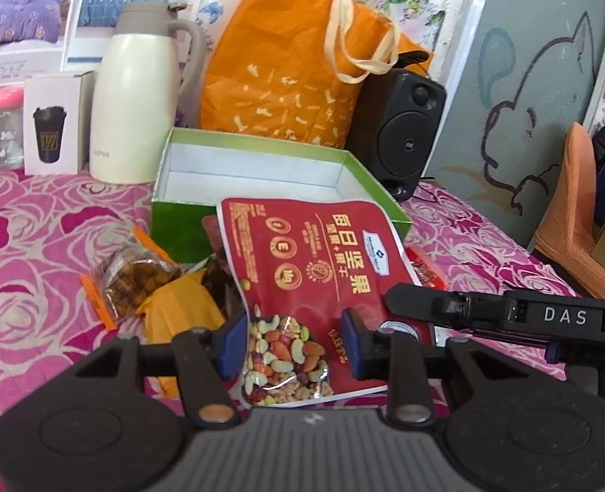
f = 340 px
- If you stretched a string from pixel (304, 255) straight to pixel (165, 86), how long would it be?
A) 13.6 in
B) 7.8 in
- A) 13.6 in
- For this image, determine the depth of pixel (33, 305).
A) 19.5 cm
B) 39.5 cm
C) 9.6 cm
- A) 19.5 cm
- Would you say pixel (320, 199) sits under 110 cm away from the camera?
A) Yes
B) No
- A) Yes
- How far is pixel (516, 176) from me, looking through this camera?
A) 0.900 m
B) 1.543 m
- A) 0.900 m
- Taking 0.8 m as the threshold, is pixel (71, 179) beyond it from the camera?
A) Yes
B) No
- B) No
